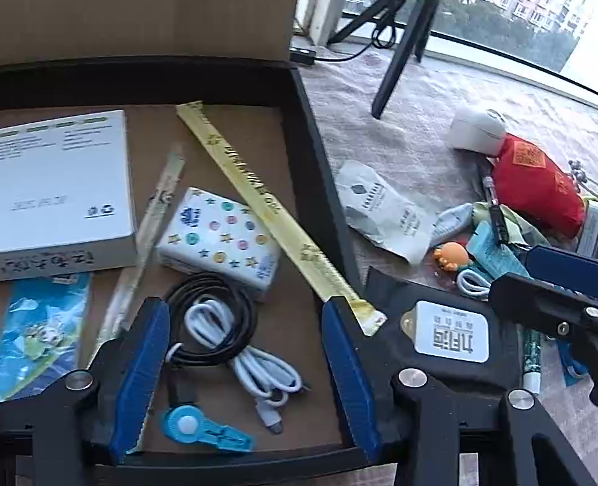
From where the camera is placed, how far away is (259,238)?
23.6cm

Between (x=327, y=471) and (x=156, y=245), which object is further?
(x=156, y=245)

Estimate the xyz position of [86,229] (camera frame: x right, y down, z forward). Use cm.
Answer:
(-12.2, -0.6, 19.6)

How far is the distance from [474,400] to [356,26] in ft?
1.465

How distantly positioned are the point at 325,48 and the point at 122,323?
40.0 cm

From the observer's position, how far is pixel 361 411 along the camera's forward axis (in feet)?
0.249

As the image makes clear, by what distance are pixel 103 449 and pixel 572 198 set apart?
15.79 inches

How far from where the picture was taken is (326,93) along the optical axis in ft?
1.263

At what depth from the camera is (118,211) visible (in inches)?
8.18

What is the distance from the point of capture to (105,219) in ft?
0.665

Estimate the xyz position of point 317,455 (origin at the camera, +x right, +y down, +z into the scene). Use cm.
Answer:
(1.2, 10.2, 16.3)

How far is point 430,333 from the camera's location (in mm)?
254

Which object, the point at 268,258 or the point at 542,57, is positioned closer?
the point at 268,258

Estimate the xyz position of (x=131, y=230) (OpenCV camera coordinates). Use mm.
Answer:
(-96, -6, 204)

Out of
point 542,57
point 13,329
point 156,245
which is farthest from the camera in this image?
point 542,57

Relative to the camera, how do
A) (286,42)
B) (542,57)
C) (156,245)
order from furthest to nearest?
(542,57) > (286,42) > (156,245)

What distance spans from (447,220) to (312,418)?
7.97 inches

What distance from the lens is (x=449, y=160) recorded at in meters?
0.379

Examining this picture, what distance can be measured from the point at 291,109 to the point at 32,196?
0.722 ft

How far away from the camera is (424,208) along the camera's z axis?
1.046 feet

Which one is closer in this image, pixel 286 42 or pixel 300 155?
pixel 300 155

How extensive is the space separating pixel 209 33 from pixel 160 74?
2.32 inches

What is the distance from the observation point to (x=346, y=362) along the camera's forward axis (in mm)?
91
